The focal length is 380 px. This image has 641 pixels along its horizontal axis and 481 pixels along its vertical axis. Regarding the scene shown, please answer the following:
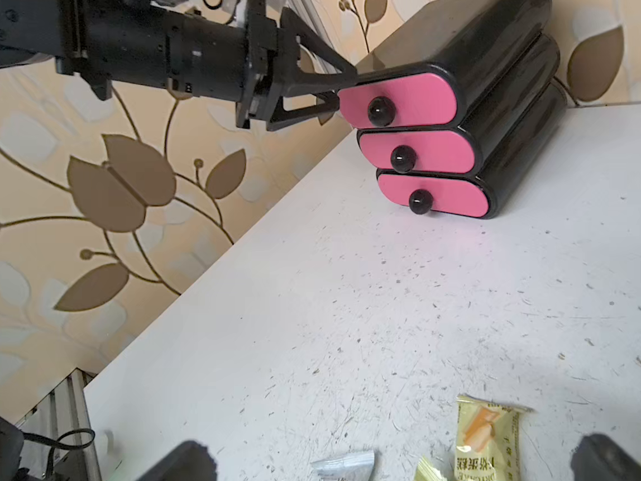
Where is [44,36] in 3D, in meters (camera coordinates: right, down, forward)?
(-0.184, -0.130, 0.297)

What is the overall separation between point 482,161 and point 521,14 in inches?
6.17

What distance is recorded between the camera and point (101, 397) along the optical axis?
0.628 meters

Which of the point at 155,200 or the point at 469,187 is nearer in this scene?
the point at 469,187

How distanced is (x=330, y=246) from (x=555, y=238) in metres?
0.313

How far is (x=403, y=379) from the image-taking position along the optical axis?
0.338 m

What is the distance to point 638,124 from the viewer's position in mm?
394

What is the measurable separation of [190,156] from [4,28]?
469 millimetres

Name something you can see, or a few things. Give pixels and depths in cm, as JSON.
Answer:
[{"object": "yellow packet", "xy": [484, 455], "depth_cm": 23.9}]

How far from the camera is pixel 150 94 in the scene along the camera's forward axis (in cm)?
70.5

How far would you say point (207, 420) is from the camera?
17.85 inches

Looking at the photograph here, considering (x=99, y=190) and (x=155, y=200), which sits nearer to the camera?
(x=99, y=190)

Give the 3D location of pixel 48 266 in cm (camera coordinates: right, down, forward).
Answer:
(-42.2, 3.9, 68.1)

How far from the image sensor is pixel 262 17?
330 millimetres

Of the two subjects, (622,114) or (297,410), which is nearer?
(297,410)

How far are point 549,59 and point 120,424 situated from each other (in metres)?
0.702

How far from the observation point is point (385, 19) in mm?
678

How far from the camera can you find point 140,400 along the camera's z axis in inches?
22.11
